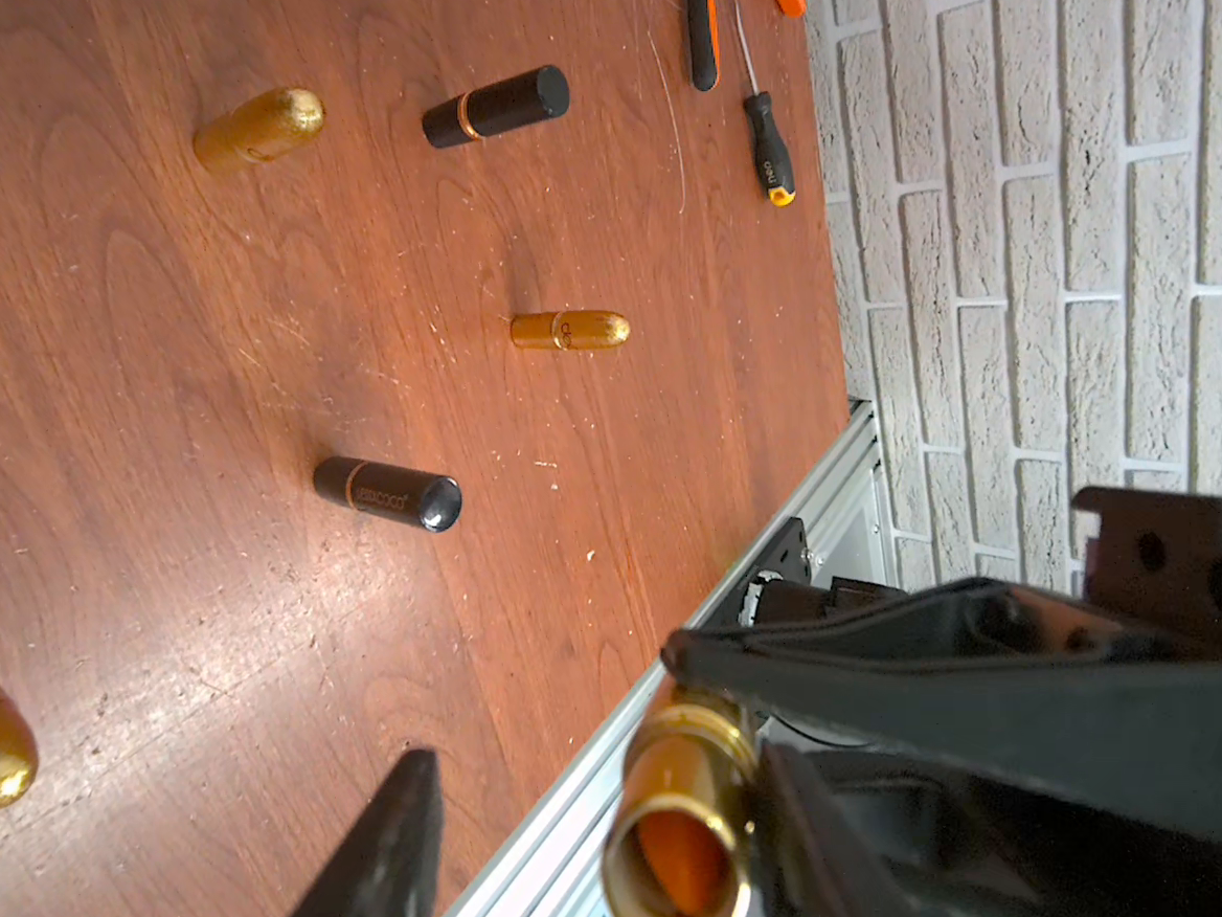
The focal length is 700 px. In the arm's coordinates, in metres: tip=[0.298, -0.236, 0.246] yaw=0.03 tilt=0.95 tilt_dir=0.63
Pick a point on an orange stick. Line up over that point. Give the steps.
Orange stick: pixel (677, 859)
Going straight down, the gripper lands at: (605, 768)
Error right in the picture ≈ 0.002 m
Error up in the picture ≈ -0.008 m
Picture right, in the arm's axes = (cos(yaw), sin(yaw)) = (cos(0.03), sin(0.03)) = (1.000, 0.030)
Picture up, in the arm's axes = (-sin(yaw), cos(yaw)) = (-0.030, 1.000)
Move = error right × picture right + error up × picture up = 0.002 × (1.000, 0.030) + (-0.008) × (-0.030, 1.000) = (0.002, -0.008) m
Target = tip + move = (0.298, -0.236) + (0.002, -0.008) = (0.300, -0.244) m
Length of the move = √(0.002² + (-0.008)²) = 0.008 m
Already lined up (within 0.02 m)? 0.008 < 0.02, so yes
